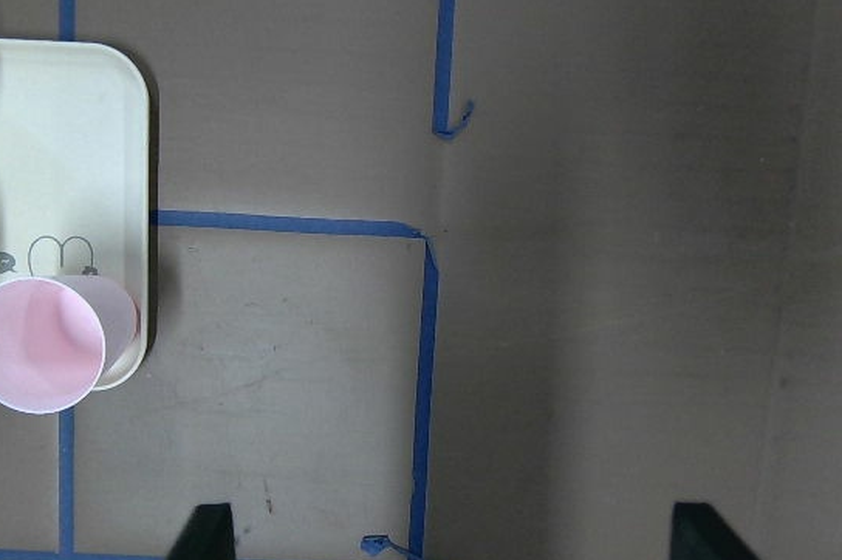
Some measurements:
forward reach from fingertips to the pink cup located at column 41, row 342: 28 centimetres.
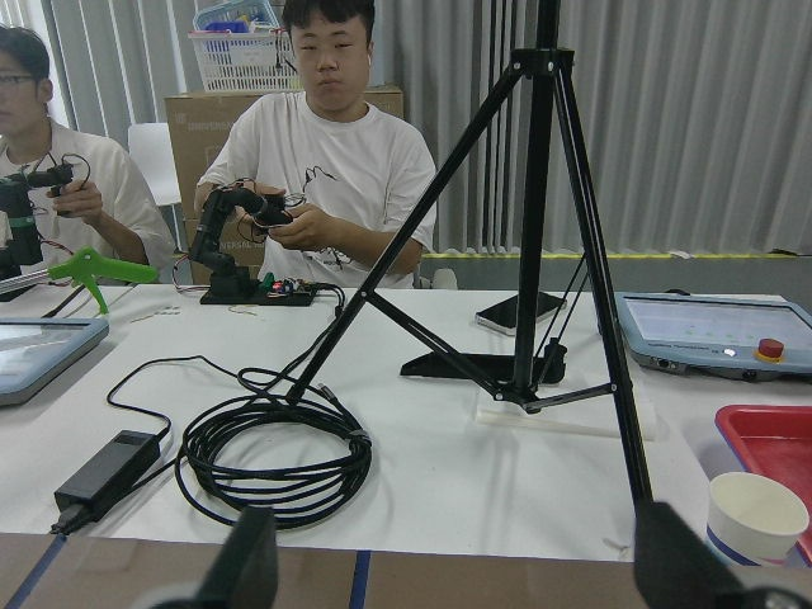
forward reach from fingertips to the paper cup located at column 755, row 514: 29 centimetres.
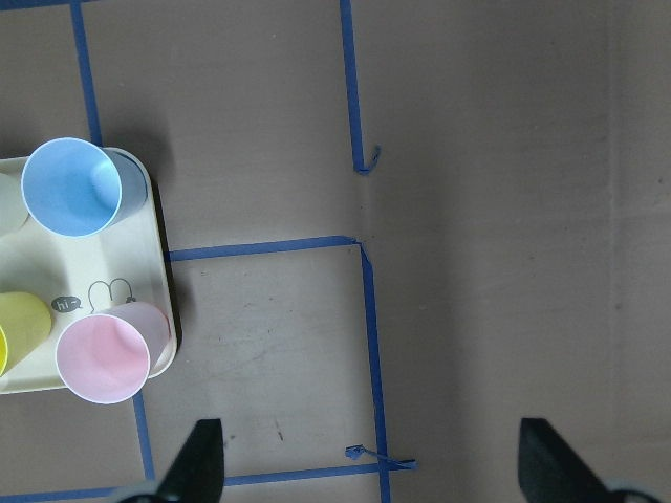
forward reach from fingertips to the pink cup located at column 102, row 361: 27 centimetres.
